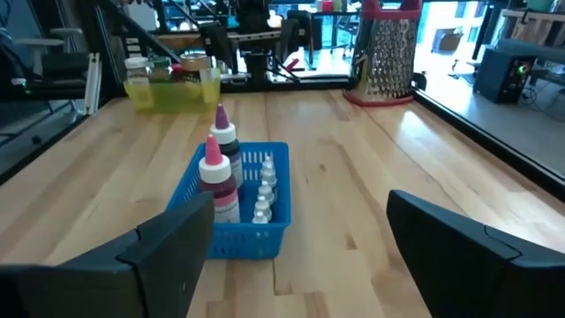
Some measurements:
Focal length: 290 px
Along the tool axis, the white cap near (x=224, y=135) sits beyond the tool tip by 0.200 m.
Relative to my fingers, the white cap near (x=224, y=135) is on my left.
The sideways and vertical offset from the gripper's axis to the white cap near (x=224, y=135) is 0.071 m to the left and 0.029 m down.
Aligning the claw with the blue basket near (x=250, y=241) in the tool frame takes 0.038 m to the left and 0.103 m down.
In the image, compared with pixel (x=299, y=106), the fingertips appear lower.
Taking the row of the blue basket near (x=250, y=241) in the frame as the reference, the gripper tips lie above it.
